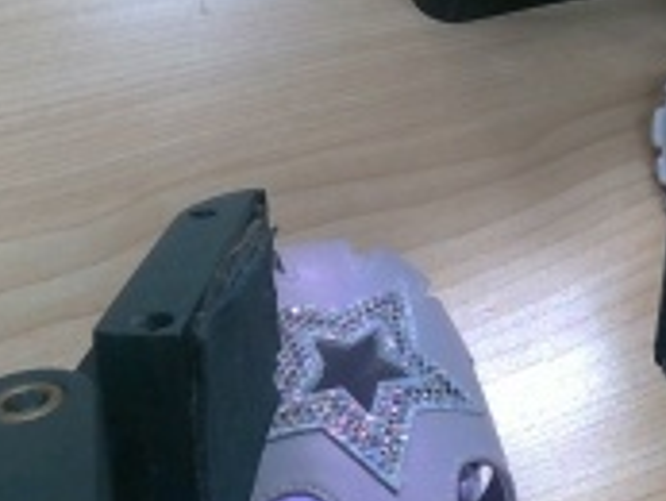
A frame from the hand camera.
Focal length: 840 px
What's the spatial distance between the surface at <587, 171> and the surface at <336, 132> in centimeters? Answer: 8.0
Relative to the camera, is the surface at <467, 410> nearer than the surface at <352, 129>? Write 1 for yes and 0 for no. Answer: 1
Which sits in front relative to the camera, the surface at <537, 48> or the surface at <313, 383>? Answer: surface at <313, 383>
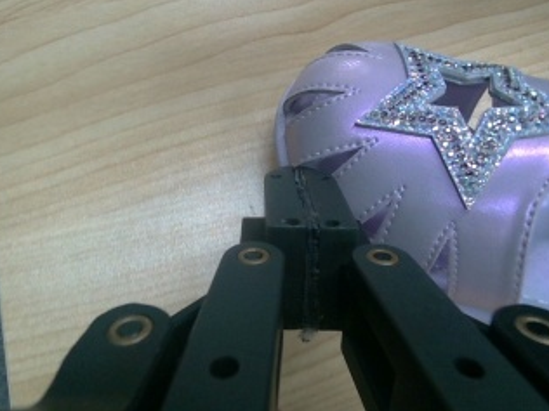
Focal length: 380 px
What's the spatial distance between the surface at <377, 361> and the surface at <13, 174> in centimeters? Answer: 12.0
Relative to the camera, is the surface at <13, 174> nearer than the surface at <235, 266>? Write 1 for yes and 0 for no. Answer: 0
Which sits in front relative to the camera, the surface at <377, 361> or the surface at <85, 233>? Answer: surface at <377, 361>
